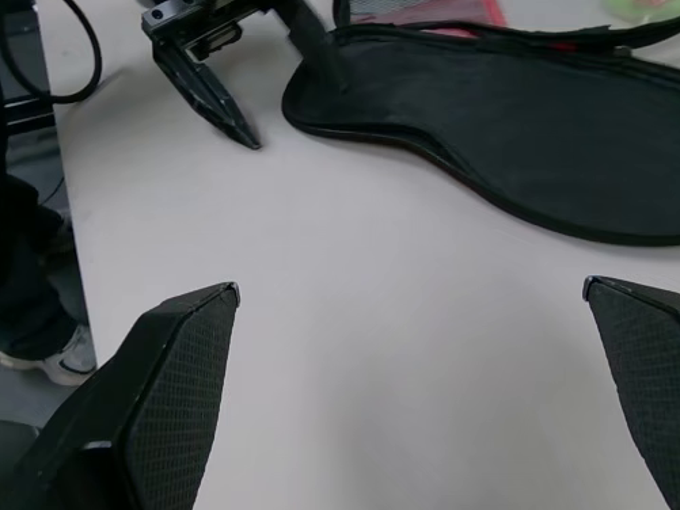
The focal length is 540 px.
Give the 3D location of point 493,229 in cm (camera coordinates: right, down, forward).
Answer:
(6.7, -1.1, 23.3)

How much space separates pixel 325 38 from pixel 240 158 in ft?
0.261

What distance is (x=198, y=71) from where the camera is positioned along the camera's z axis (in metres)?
0.283

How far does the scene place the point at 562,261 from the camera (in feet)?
0.720

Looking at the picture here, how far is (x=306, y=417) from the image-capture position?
0.615ft

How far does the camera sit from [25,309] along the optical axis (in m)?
0.912

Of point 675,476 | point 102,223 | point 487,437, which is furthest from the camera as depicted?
point 102,223

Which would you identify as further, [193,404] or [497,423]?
[497,423]

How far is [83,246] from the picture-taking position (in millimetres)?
256

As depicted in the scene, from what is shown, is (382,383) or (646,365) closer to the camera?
(646,365)

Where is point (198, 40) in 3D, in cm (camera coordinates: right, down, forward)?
(-7.6, -11.6, 28.8)

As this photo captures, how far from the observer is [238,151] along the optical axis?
28.9cm

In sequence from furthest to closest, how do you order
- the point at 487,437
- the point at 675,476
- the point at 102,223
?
the point at 102,223, the point at 487,437, the point at 675,476

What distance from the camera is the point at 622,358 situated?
91 mm

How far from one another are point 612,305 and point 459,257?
0.430ft

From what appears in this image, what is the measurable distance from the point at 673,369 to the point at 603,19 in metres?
0.308

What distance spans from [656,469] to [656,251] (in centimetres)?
16.4

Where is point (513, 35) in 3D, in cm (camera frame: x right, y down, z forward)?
(9.9, -12.4, 29.9)

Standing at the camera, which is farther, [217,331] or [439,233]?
[439,233]

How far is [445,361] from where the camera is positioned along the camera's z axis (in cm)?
19.6

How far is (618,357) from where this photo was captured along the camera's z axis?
93mm

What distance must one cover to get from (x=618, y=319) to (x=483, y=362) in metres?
0.105

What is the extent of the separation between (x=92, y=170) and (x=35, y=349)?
0.778 meters
